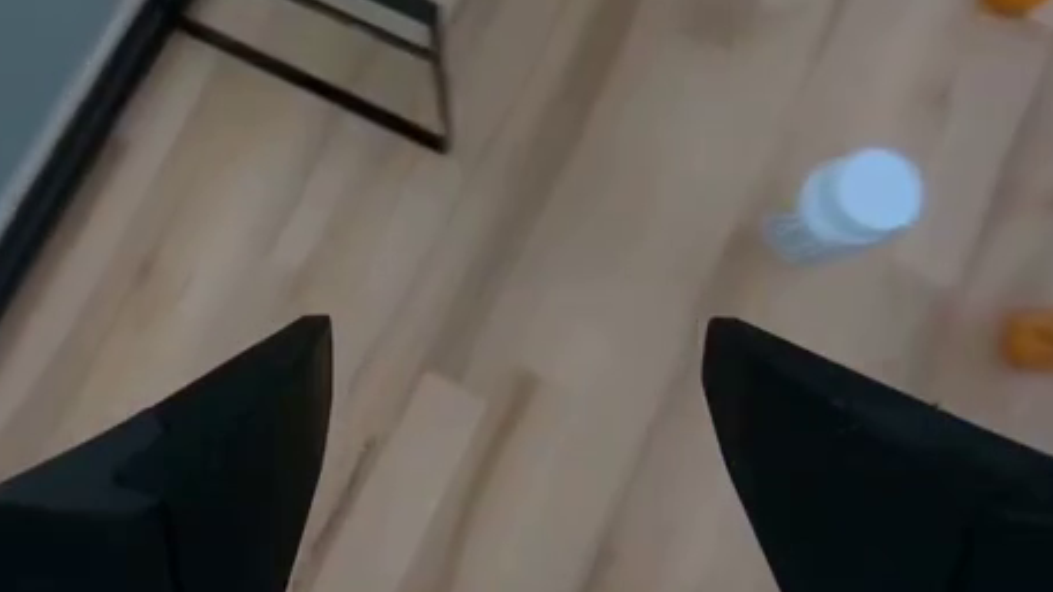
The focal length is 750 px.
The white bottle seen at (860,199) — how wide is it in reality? About 1.8 inches.
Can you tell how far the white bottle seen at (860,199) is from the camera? About 14.6 inches.
